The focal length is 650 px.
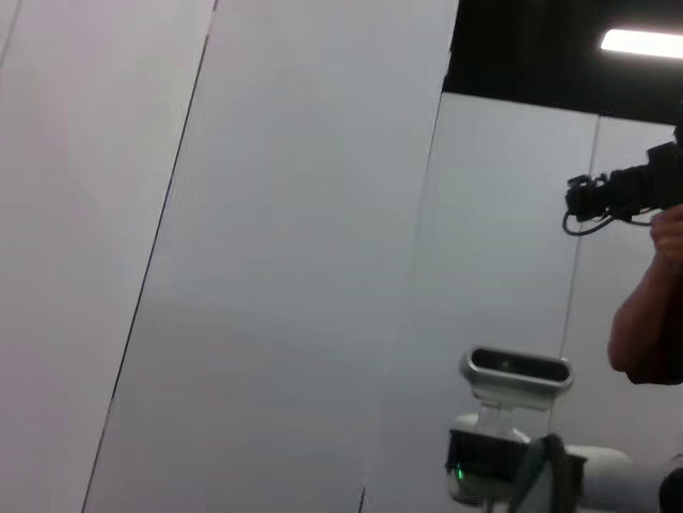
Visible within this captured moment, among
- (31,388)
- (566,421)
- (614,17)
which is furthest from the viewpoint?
(614,17)

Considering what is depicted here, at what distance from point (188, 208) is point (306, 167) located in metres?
0.189

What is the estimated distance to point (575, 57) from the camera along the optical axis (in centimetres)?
387.8

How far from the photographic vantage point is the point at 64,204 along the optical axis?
2.442 ft

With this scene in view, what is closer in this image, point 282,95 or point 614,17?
point 282,95

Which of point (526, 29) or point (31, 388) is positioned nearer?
point (31, 388)

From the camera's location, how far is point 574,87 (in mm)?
3927

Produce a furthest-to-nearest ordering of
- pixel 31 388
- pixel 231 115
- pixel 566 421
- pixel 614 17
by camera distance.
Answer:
pixel 614 17 > pixel 566 421 > pixel 231 115 > pixel 31 388

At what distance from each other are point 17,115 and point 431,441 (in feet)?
3.313

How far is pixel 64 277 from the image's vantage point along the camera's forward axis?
0.769 m

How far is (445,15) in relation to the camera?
1.039 metres

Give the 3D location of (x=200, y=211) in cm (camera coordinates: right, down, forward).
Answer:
(-20.2, -7.3, 97.9)

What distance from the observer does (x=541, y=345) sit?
1.398 meters

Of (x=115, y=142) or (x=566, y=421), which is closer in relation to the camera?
(x=115, y=142)

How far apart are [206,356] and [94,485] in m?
0.232

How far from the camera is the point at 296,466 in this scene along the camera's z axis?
91.6 cm

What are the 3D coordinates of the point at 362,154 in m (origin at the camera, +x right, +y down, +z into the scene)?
(0.043, -0.161, 0.994)

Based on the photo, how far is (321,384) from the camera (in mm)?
933

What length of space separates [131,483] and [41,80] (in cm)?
55.4

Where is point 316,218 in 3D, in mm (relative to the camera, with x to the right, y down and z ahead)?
(-27, -61, 976)

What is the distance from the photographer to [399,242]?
3.171ft

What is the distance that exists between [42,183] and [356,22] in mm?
568

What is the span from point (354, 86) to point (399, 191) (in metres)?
0.185
